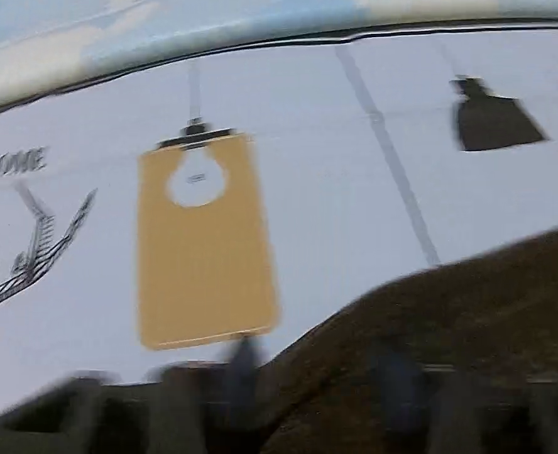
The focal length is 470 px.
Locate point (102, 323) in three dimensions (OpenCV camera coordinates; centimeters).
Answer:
(-7.2, 3.8, 17.8)

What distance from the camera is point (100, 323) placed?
0.585 ft

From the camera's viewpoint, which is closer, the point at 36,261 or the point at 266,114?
the point at 36,261

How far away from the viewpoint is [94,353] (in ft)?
0.561

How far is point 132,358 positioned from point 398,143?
15.5 cm

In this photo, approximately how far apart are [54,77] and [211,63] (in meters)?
0.113

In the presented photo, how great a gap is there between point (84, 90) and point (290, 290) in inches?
7.67

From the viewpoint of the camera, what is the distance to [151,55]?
0.288 meters

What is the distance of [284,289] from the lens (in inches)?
7.10

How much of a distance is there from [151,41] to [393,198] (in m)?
0.199

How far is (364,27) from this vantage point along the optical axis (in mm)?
291

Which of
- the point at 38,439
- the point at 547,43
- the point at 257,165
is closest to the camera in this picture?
the point at 38,439

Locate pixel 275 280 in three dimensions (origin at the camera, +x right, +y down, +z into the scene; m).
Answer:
(-0.001, 0.021, 0.183)

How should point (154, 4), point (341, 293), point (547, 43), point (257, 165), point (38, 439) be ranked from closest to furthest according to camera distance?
point (38, 439) → point (341, 293) → point (257, 165) → point (547, 43) → point (154, 4)

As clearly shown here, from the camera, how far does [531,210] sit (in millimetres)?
191

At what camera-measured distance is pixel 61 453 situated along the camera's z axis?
6.4 centimetres

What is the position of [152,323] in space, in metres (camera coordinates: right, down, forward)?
(-0.050, 0.037, 0.177)

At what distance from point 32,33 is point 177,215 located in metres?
0.267

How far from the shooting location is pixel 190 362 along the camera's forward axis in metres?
0.166

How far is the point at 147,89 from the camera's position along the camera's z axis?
0.266m

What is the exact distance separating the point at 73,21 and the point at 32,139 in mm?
147

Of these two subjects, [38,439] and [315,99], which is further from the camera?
[315,99]

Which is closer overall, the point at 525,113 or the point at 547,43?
the point at 525,113
